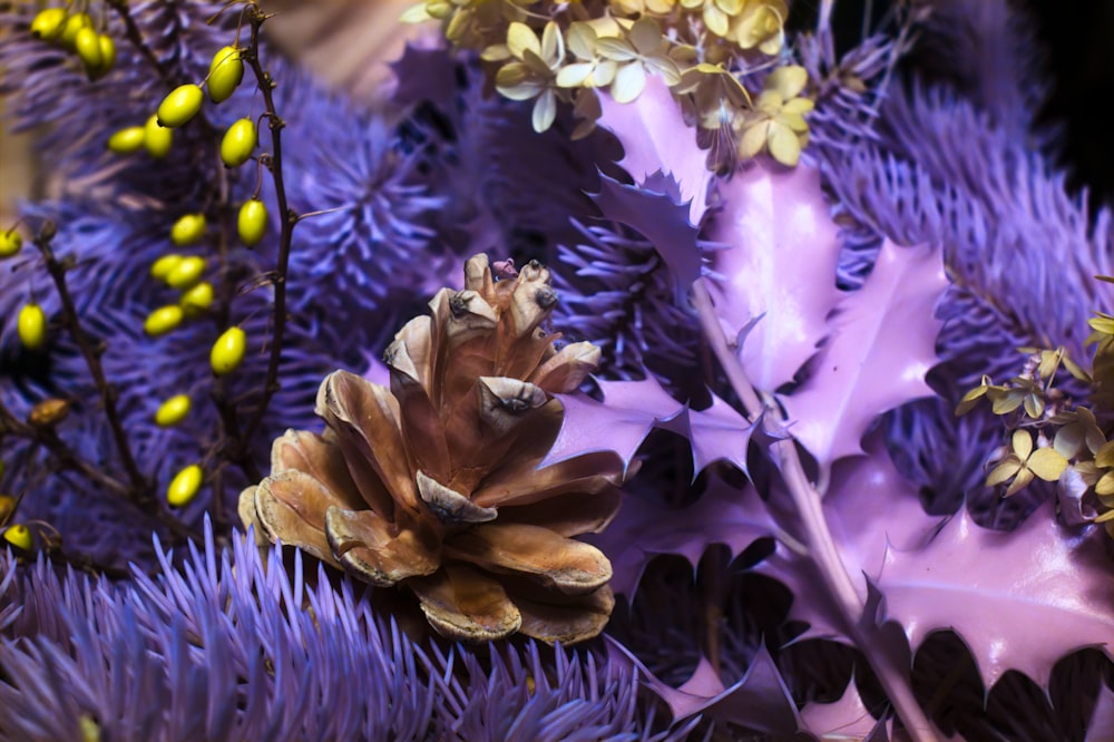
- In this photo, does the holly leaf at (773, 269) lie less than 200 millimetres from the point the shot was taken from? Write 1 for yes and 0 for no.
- 0
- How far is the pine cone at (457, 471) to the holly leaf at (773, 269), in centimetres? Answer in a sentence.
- The segment joining the pine cone at (457, 471) and the holly leaf at (773, 269) has a length of 8 centimetres.
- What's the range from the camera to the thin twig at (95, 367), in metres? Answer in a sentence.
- The distance between the lens and the thin twig at (95, 367) is 0.31 metres.
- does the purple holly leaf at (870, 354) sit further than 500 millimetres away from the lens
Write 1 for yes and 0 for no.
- 0
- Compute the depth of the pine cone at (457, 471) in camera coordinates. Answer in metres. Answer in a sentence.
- Along the camera's viewing axis, the pine cone at (457, 471) is 0.26 metres out.
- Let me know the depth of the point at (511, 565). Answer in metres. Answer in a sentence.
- Along the camera's viewing axis, the point at (511, 565) is 0.25 metres out.
